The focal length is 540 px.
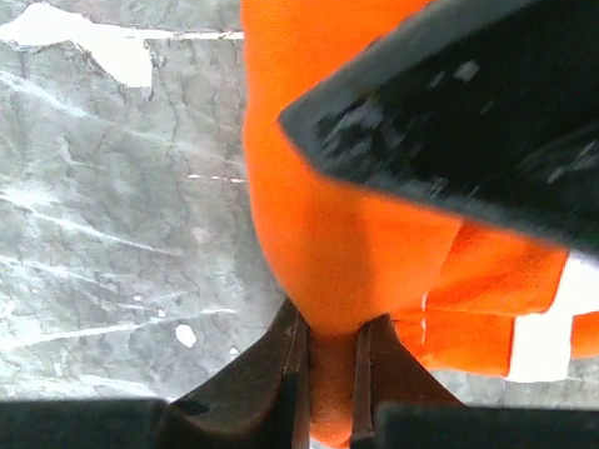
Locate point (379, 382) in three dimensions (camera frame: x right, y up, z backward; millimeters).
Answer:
(13, -25, -83)

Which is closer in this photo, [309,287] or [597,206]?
[597,206]

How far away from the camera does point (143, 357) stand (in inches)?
6.53

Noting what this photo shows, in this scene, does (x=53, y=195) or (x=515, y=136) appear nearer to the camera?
(x=515, y=136)

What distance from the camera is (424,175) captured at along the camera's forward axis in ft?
0.244

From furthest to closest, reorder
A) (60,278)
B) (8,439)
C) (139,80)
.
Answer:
1. (60,278)
2. (139,80)
3. (8,439)

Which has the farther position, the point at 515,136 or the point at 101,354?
the point at 101,354

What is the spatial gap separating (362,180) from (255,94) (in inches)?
1.63

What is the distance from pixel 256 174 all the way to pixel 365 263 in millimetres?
30

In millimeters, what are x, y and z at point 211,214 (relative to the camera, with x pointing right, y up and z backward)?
(-23, 3, -147)

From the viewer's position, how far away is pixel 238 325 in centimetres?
16.5

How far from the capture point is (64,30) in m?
0.124

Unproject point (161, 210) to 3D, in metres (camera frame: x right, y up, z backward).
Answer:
(-0.035, 0.003, -0.145)

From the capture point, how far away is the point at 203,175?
14.2 centimetres

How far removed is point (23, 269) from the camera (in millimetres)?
148

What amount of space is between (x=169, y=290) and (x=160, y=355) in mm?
24

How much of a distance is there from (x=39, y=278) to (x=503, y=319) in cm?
12.9

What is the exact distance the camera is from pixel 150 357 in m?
0.166

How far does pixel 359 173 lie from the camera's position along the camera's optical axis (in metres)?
0.079

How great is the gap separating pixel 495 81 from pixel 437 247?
5.6cm

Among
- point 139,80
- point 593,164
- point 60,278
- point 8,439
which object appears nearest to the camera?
point 8,439

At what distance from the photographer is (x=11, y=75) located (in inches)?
4.99
